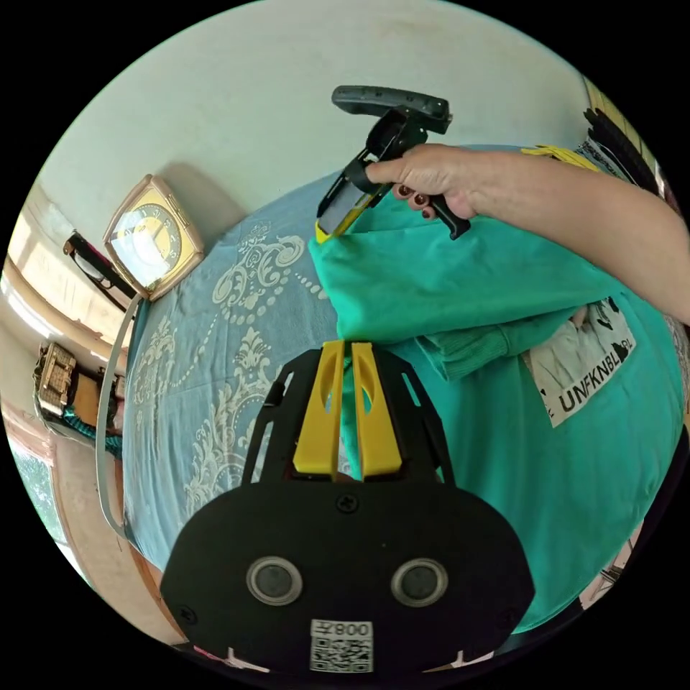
**Question:** I'm checking: pixel (x=484, y=393) further than 300 mm from the camera? Write 1 for yes and 0 for no.
**Answer:** 0

**Question:** how far away is pixel (x=305, y=318) from the camera in this shot
**Answer:** 270 mm

**Question:** Could you work out the distance between pixel (x=318, y=512) and pixel (x=484, y=393)?
**Answer:** 186 mm

**Question:** Any idea how far pixel (x=272, y=495) is from pixel (x=233, y=293)?
**Answer:** 406 mm

**Question:** So which is further, pixel (x=272, y=495) or pixel (x=414, y=422)?
**Answer:** Pixel (x=414, y=422)

**Question:** Where along the depth axis is pixel (x=233, y=293), counting from the camera?
**Answer:** 359 mm

**Question:** Compute the depth of pixel (x=318, y=512) in camera coordinates.
**Answer:** 44 mm

